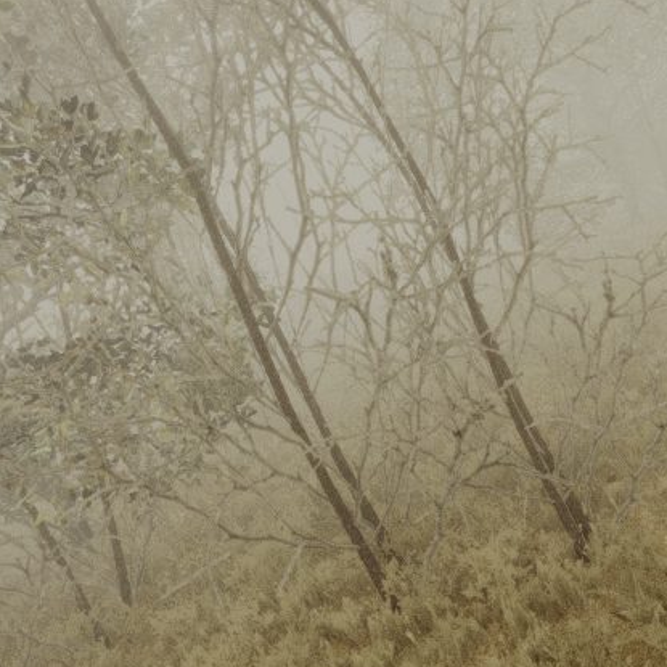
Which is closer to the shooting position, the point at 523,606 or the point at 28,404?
the point at 523,606

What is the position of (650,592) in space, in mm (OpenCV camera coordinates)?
(2478, 2026, 4067)

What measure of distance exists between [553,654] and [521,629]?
1.92 feet

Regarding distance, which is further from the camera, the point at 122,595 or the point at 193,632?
the point at 122,595

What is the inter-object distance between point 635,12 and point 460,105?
13.0 metres

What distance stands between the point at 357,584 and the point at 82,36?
829cm

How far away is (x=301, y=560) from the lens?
6.51 meters

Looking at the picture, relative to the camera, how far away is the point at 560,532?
5.43 meters

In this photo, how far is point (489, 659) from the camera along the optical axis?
404 cm

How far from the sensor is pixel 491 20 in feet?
14.3

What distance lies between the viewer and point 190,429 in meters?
3.46

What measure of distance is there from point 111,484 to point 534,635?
358 cm

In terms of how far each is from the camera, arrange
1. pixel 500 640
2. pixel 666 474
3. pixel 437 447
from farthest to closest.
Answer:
pixel 437 447
pixel 666 474
pixel 500 640

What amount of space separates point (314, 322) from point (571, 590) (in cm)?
2943

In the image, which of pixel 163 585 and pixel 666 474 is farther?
pixel 163 585

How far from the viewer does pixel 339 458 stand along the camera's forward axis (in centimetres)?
580

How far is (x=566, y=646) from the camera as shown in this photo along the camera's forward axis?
145 inches

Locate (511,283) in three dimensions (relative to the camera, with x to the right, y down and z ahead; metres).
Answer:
(5.72, -1.60, 16.49)

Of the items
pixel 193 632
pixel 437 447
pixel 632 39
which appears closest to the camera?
pixel 193 632

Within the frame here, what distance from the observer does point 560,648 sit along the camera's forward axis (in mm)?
3742

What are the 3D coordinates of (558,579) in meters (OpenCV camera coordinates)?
(1.93, 2.12, 4.47)

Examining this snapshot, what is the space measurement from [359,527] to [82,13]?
7697mm

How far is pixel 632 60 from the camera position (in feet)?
50.5
